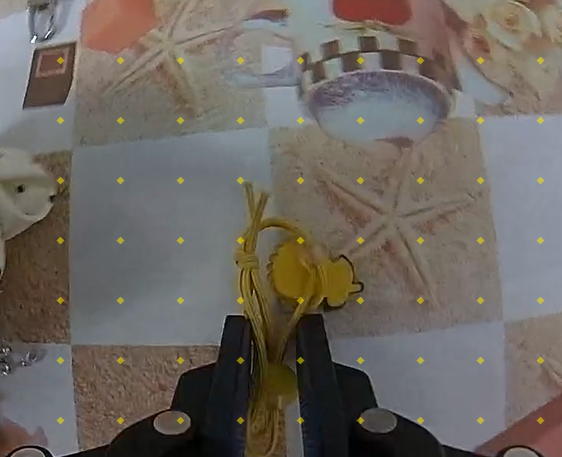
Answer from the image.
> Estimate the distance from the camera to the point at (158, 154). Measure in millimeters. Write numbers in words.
one hundred fifty-eight millimetres
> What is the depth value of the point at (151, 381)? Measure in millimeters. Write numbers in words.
one hundred forty-seven millimetres
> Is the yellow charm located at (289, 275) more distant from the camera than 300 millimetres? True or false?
false
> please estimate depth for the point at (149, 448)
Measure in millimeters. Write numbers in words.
seventy-three millimetres
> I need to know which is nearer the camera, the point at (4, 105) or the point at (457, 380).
the point at (457, 380)
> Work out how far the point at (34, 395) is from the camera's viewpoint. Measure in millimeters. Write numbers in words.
one hundred forty-eight millimetres
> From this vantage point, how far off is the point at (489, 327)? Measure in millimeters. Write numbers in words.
one hundred forty-six millimetres
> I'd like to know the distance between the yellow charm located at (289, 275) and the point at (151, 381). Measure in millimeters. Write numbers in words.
fifty-nine millimetres
